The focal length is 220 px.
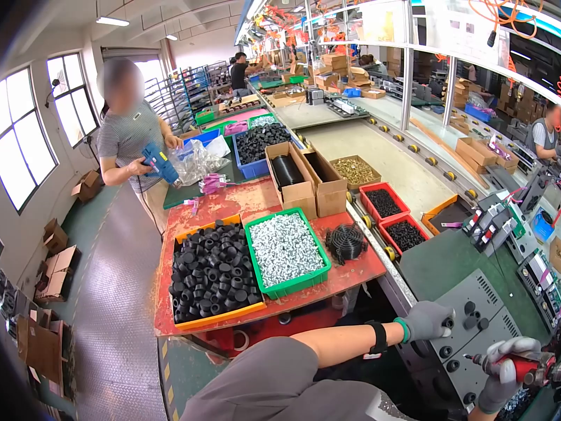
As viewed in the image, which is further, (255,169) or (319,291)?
(255,169)

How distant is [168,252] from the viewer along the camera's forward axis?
70.5cm

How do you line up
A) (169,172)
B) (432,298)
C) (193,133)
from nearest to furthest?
(432,298), (169,172), (193,133)

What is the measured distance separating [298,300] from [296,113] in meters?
1.359

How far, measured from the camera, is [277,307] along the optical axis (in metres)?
0.503

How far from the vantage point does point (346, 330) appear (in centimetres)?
33.7

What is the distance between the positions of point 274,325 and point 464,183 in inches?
42.23

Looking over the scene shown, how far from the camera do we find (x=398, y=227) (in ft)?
2.067

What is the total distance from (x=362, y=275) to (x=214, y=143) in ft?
3.316

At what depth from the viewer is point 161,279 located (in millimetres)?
622

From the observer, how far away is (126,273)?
1.523 m

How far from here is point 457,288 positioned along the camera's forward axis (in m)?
0.390

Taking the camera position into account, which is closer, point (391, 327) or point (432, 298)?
point (391, 327)

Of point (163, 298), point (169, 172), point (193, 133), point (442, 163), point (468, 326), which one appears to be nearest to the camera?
point (468, 326)

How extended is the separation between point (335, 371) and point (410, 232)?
1.603 feet

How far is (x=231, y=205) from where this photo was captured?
826 millimetres

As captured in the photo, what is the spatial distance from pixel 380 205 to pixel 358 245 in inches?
10.83

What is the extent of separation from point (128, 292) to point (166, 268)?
1.247m

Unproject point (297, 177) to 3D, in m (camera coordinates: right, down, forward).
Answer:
(0.062, -0.124, 0.790)

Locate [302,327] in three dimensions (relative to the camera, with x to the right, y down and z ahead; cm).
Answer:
(8.2, 49.2, 80.6)

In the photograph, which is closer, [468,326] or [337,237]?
[468,326]

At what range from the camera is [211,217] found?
799 mm

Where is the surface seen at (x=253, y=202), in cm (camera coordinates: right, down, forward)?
(-10.1, -2.9, 81.5)
